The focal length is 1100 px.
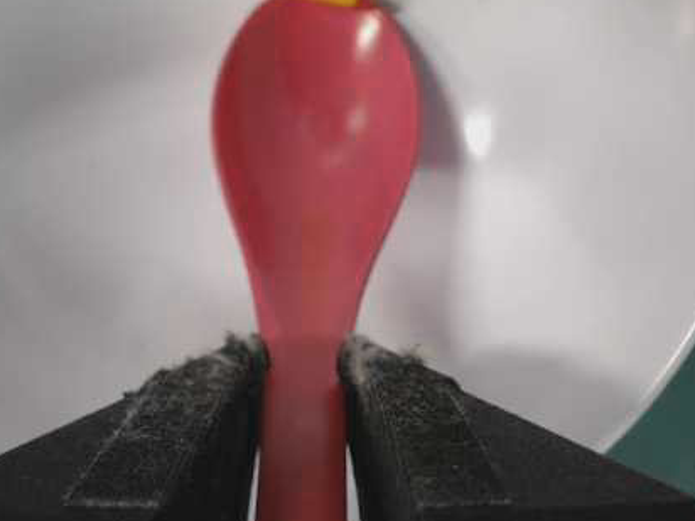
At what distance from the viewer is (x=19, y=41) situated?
21.3cm

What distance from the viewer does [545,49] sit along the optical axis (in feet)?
0.65

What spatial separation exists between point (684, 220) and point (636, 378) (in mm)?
26

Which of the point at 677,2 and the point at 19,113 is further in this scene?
the point at 19,113

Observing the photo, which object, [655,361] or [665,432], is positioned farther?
[665,432]

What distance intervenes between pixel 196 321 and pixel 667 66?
102 mm

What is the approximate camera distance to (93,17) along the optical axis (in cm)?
22.1

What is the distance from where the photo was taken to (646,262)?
181mm

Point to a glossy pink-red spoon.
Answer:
[314, 118]

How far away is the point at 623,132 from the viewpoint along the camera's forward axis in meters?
0.19

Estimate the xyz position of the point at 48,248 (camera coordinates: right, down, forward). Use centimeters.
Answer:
(-6.0, -0.2, 21.7)

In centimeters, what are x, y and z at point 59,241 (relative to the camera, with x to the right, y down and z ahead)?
(-5.8, -0.4, 21.9)

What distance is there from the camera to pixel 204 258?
0.741 ft

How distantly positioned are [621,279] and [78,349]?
0.10 metres

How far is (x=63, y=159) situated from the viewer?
0.22m

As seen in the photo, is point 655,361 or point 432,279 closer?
point 655,361

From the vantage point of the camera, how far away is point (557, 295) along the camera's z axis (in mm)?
195

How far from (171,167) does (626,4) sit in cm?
9.6
